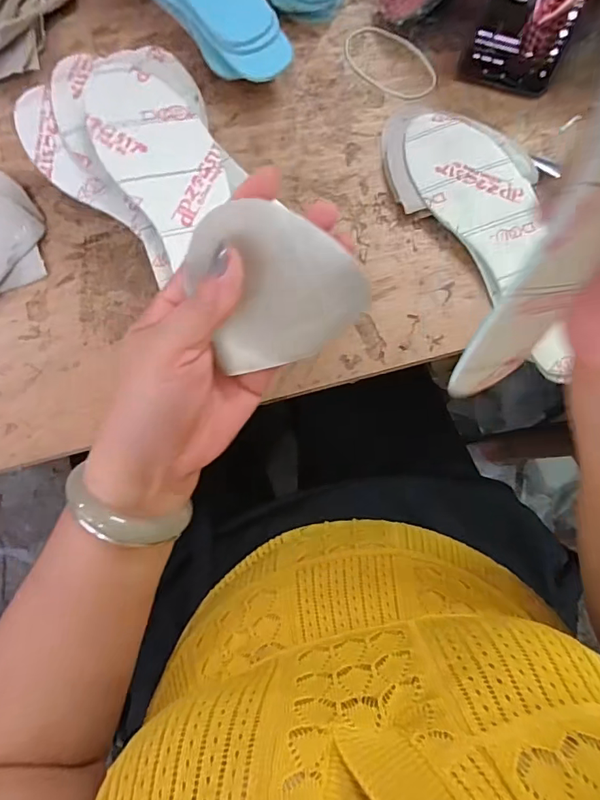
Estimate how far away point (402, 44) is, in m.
0.412
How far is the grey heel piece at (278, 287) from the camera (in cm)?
23.8
